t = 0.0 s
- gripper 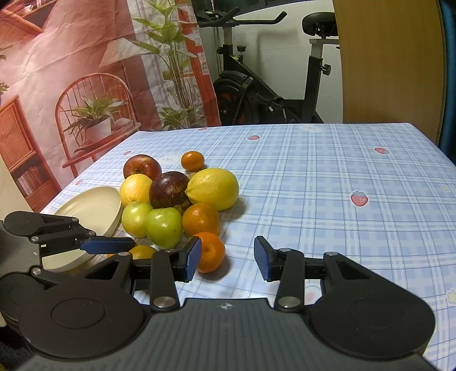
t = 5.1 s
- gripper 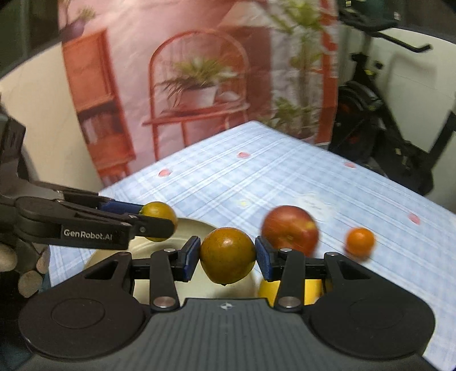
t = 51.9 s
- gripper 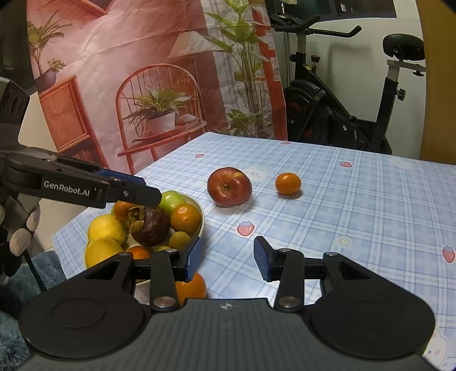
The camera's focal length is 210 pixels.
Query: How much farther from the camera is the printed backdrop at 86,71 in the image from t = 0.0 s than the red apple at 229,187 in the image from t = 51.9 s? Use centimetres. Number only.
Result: 42.3
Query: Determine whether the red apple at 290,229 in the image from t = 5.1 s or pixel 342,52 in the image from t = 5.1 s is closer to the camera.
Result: red apple at 290,229 in the image from t = 5.1 s
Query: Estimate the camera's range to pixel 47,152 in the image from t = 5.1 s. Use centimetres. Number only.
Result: 75.8
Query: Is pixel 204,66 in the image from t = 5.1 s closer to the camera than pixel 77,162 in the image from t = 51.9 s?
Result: no
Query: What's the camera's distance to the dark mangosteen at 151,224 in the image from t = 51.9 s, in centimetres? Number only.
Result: 25.1
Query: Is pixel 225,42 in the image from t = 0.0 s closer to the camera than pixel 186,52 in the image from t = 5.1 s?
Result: no
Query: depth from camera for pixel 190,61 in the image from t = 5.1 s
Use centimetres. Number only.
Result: 72.1
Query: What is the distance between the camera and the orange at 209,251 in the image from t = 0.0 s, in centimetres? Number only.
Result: 19.6
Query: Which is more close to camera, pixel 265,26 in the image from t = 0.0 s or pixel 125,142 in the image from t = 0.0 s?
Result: pixel 125,142 in the image from t = 0.0 s
